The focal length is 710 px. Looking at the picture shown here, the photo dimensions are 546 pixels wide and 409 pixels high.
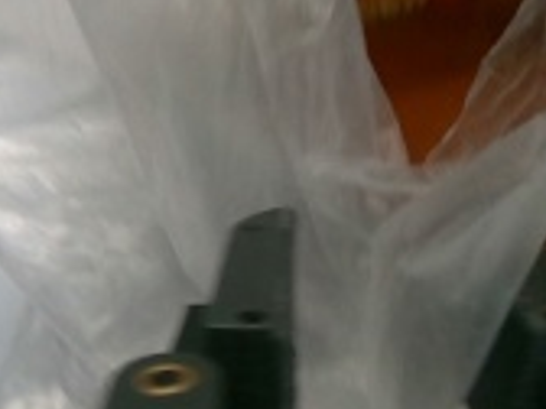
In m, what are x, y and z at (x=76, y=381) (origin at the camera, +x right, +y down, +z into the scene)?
(-0.042, 0.038, 0.152)

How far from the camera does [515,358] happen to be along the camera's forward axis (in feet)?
0.254

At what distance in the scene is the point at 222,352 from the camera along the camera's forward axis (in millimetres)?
77

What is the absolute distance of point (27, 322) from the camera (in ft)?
0.526

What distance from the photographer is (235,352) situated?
0.250ft

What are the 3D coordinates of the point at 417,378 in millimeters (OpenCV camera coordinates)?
(20, 24, 95)

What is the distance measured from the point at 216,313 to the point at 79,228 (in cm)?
7.5

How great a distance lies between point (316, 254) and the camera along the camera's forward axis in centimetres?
12.0

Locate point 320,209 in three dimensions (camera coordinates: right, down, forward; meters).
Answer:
(0.008, 0.001, 0.122)

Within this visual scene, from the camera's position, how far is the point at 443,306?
8.9cm

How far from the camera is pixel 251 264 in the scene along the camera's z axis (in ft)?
0.298

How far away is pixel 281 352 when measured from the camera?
7.6 centimetres

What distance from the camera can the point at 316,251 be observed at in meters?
0.120

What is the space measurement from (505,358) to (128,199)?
92 mm
